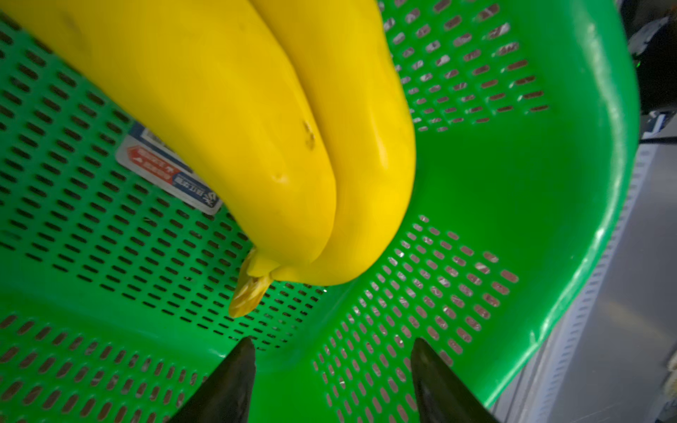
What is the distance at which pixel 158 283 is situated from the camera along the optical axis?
5.88 inches

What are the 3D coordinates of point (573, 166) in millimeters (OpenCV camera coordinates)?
(105, -19, 102)

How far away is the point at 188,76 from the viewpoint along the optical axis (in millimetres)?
51

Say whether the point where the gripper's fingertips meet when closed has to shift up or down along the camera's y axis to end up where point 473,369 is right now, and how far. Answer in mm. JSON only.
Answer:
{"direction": "down", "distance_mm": 21}

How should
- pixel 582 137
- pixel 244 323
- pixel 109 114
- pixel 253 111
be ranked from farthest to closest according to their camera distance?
pixel 244 323
pixel 109 114
pixel 582 137
pixel 253 111

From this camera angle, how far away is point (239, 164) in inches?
2.37

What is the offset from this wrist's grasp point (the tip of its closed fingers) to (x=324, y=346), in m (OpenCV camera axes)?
(-0.006, 0.045, 0.086)

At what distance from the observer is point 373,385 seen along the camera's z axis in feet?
0.485

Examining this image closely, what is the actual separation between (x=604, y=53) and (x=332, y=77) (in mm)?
92

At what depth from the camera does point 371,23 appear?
6.6 cm

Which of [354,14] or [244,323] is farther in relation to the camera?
[244,323]

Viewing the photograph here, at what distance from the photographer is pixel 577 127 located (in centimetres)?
9.4

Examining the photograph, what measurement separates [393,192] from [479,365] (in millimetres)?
97

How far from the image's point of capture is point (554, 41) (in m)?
0.079

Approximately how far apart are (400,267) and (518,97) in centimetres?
11.1

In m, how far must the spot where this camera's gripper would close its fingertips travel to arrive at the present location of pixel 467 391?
0.047

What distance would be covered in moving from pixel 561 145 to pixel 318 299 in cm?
16.5

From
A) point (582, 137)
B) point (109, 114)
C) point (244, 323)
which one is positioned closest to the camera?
point (582, 137)

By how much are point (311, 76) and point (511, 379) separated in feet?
0.493

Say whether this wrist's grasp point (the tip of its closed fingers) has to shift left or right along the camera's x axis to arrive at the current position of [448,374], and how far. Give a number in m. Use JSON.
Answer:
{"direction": "right", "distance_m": 0.035}

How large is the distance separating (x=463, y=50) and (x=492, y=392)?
0.145 metres

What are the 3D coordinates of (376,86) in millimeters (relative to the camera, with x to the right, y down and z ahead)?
(13, -34, 69)

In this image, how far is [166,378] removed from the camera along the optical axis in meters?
0.145

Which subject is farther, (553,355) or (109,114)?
(553,355)

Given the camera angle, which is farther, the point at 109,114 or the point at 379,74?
the point at 109,114

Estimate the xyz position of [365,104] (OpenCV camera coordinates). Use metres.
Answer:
(0.010, -0.030, 0.070)

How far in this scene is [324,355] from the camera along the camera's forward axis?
0.584 feet
